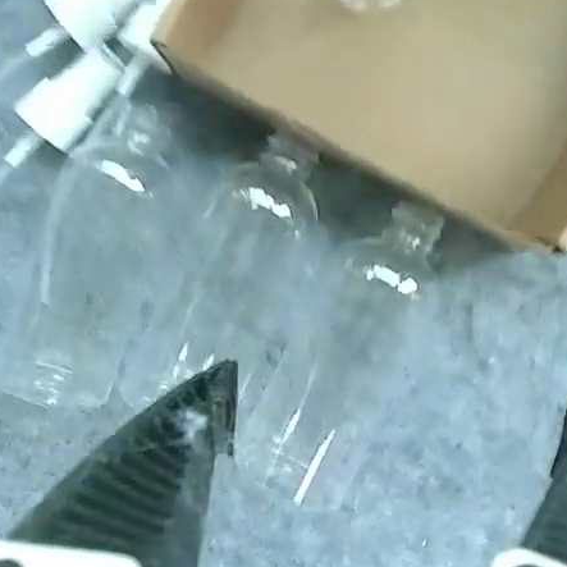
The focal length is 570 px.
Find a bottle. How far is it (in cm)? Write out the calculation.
Pixel: (306, 438)
Opposite edges: (279, 493), (418, 207)
Span in the image = sqrt((418 - 279)^2 + (493 - 207)^2) = 318 px
Real span: about 12.2 cm
Distance from the camera = focal length * real span / span in the image = 570 * 12.2 / 318 = 21.9 cm
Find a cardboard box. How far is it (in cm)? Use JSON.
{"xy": [502, 95], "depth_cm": 21.8}
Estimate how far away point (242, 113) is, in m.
0.225
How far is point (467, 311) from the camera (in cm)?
21.9
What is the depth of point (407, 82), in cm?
22.0
